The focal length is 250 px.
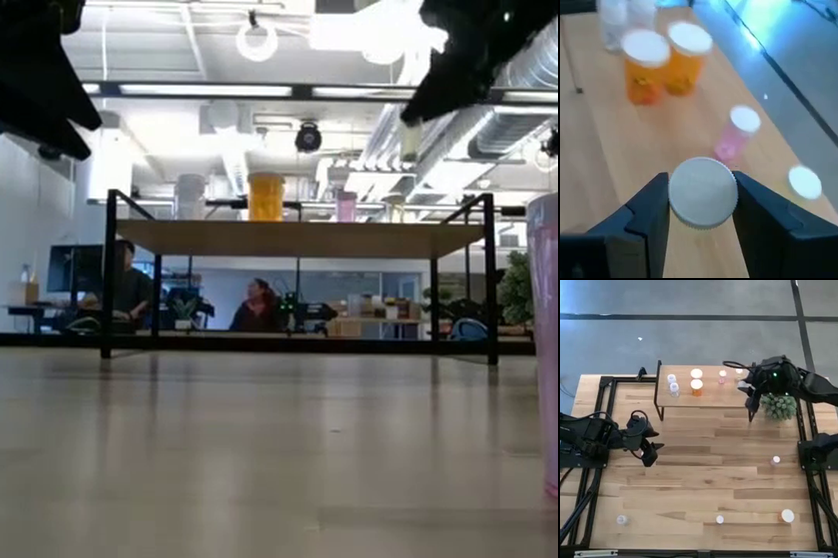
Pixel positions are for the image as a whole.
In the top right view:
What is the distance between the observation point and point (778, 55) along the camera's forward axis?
86.30 inches

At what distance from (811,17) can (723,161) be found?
9.803 feet

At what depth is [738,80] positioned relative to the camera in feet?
1.09

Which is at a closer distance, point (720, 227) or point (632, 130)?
point (720, 227)

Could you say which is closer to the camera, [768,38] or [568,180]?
[568,180]

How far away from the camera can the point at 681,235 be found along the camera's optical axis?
210 mm

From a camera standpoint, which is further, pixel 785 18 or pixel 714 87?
pixel 785 18

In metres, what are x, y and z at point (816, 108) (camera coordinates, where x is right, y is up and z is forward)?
(0.871, 0.227, 1.934)

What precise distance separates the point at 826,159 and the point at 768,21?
1489 mm

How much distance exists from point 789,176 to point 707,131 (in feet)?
0.34

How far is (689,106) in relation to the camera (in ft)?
0.94

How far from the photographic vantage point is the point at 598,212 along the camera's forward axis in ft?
1.11

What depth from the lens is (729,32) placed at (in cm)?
219.8

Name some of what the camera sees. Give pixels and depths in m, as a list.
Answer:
- white-capped bottle [704,191]: 0.090 m

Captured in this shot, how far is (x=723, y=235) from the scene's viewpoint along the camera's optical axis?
219 millimetres

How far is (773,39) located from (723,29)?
470mm

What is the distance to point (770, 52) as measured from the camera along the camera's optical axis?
2186 mm

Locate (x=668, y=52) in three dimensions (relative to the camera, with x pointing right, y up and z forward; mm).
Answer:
(-29, 81, 234)
